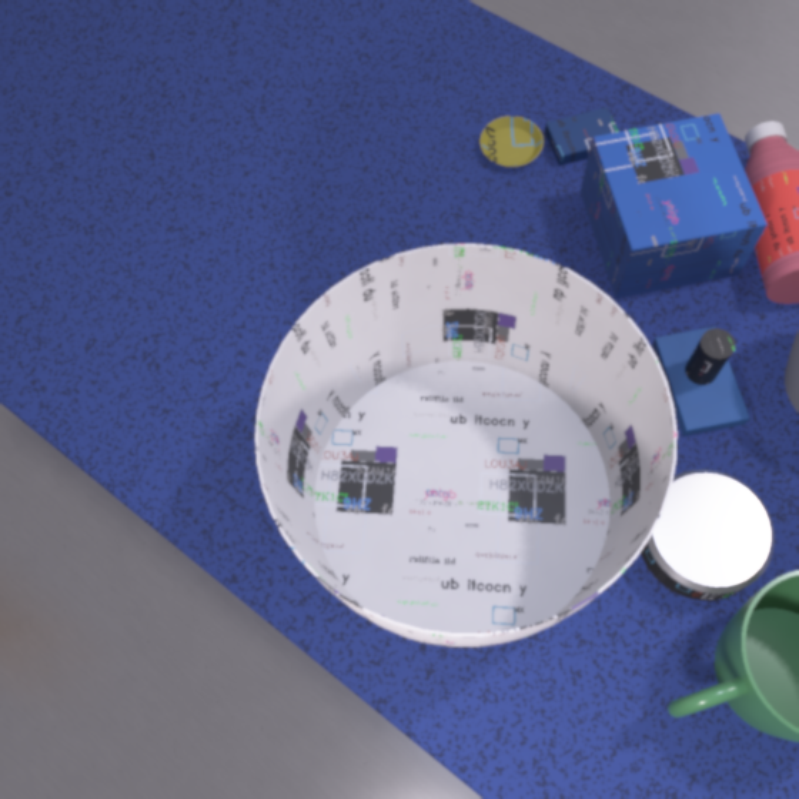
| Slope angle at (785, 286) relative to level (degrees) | 90° |
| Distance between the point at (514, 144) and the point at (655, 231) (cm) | 17.9 cm |
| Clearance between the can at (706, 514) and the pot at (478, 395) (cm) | 1.6 cm |
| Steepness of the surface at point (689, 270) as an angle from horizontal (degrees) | 90° |
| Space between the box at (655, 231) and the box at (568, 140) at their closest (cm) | 3.1 cm |
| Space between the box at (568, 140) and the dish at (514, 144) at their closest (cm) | 0.6 cm |
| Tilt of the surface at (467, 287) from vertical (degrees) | 4° |
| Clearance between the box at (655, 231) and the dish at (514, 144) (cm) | 4.7 cm |
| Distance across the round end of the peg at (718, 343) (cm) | 2.4 cm |
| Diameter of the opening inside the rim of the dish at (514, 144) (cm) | 5.1 cm |
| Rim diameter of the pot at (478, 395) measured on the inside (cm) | 23.7 cm |
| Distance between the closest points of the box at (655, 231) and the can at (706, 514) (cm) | 15.7 cm |
